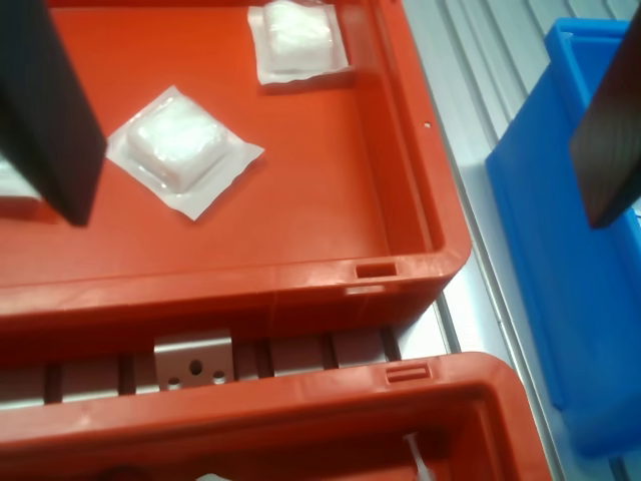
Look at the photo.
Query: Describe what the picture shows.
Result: Two dark gripper fingers hover over red bins, one holding white packets in clear-and-white wrapping, with a blue bin to the right on a ridged metallic surface.
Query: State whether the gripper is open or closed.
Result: Open
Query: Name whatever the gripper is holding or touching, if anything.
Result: Nothing
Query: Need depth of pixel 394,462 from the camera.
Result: 35.0 centimeters
